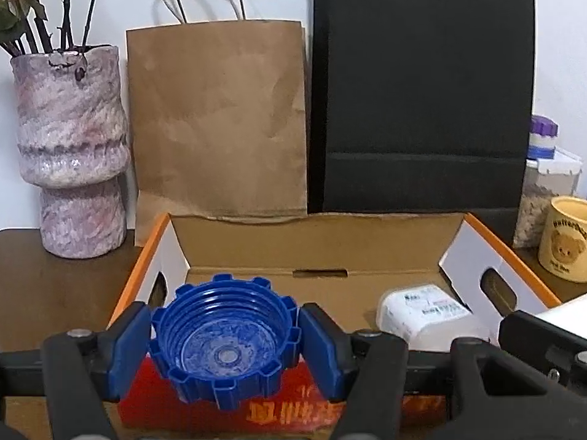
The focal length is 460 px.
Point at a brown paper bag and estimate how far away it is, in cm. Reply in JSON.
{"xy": [219, 122], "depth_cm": 51.8}
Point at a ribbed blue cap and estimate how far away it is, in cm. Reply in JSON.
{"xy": [225, 346], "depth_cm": 15.5}
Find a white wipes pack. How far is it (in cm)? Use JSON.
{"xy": [422, 313], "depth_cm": 33.5}
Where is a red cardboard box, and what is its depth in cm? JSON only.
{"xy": [290, 410], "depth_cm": 27.1}
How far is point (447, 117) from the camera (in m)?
0.461
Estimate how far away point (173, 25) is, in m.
0.504
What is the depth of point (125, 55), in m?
0.557
